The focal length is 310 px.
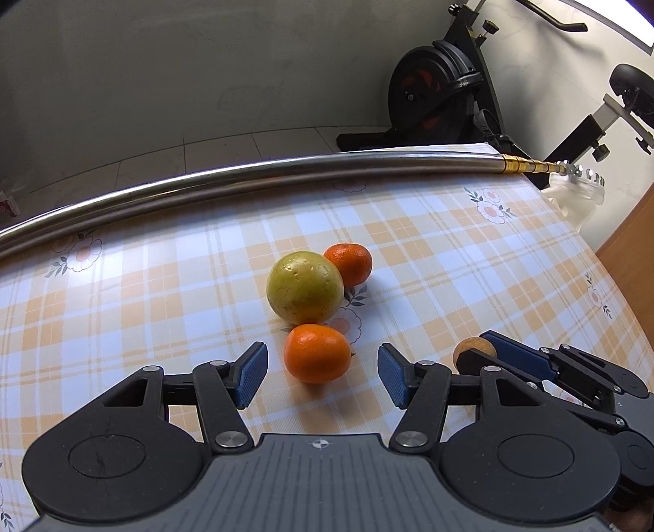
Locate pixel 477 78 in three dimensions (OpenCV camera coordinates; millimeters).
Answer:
(499, -635, 734)

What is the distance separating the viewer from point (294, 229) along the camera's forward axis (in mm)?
255

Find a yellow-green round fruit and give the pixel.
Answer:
[305, 293]

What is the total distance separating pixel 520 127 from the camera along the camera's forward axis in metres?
0.89

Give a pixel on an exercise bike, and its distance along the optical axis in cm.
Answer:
[442, 90], 85.7 cm

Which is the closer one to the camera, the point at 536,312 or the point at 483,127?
the point at 536,312

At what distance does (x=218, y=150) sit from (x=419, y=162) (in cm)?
103.7

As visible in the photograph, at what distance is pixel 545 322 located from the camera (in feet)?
0.76

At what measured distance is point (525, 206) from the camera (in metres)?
0.34

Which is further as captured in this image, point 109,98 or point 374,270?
point 109,98

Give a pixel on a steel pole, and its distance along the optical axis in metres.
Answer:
(254,180), 0.265 metres

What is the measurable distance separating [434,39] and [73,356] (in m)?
1.61

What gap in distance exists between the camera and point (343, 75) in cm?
110.9

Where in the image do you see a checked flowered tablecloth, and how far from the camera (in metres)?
(470, 262), 0.260 metres

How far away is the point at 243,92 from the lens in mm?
1043

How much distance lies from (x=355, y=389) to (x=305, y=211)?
15.9 cm

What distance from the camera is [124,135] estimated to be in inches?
37.82

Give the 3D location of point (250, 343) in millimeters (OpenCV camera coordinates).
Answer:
(-46, 43, 192)

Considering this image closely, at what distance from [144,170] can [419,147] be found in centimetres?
108.0

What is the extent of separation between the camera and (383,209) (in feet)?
0.94

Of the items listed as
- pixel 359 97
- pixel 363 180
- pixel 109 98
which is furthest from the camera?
pixel 359 97
